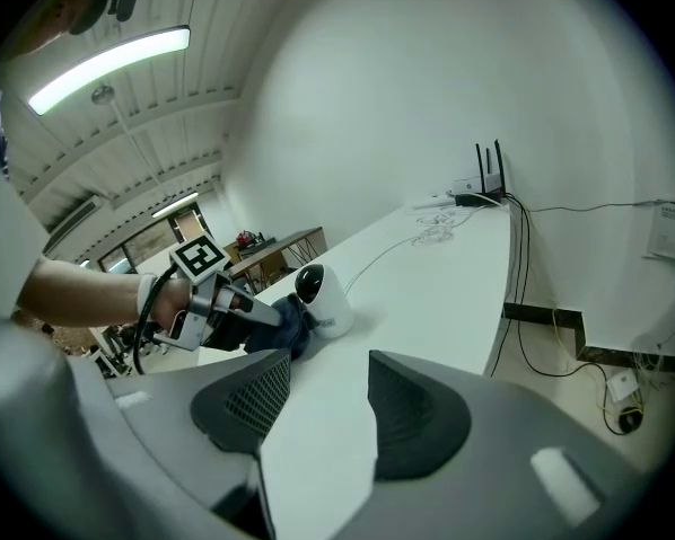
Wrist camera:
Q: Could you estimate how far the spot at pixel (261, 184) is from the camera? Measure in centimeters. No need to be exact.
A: 211
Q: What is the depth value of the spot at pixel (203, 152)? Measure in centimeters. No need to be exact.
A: 234
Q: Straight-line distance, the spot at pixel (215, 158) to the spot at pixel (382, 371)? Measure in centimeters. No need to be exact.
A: 425
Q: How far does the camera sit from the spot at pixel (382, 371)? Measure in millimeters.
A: 90
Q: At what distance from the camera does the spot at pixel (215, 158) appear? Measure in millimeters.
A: 2619
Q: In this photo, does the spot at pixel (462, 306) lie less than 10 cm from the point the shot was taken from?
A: no
